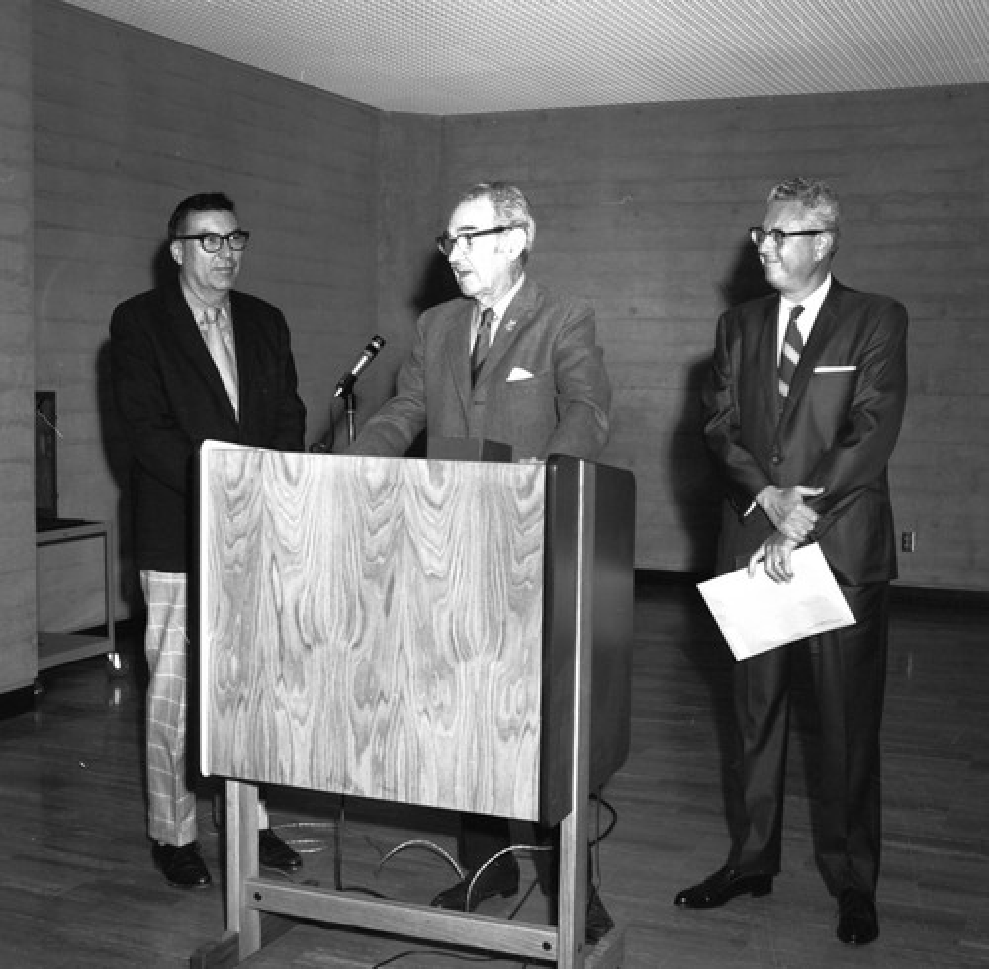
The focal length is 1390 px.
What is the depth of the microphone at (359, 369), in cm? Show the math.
Edge pixels: (382, 337), (335, 398)
Actual size across the line of sight ≈ 22.6 cm
Apparent size = √((382 − 335)² + (398 − 337)²) = 77 px
Depth = focal length × actual size ÷ apparent size = 1390 × 22.6 ÷ 77 = 408.0 cm
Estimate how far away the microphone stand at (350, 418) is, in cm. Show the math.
Edge pixels: (348, 386), (354, 441)
Actual size across the line of sight ≈ 17.4 cm
Apparent size = √((354 − 348)² + (441 − 386)²) = 55 px
Depth = focal length × actual size ÷ apparent size = 1390 × 17.4 ÷ 55 = 439.7 cm
